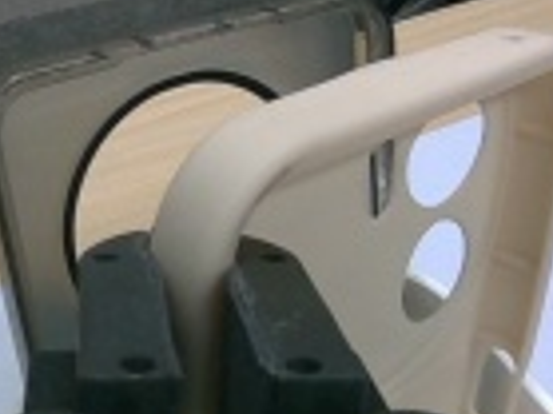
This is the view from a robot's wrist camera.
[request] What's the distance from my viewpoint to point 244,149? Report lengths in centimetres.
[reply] 9.8 cm
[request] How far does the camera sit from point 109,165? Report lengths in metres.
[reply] 0.386 m
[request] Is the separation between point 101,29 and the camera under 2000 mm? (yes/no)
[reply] Yes
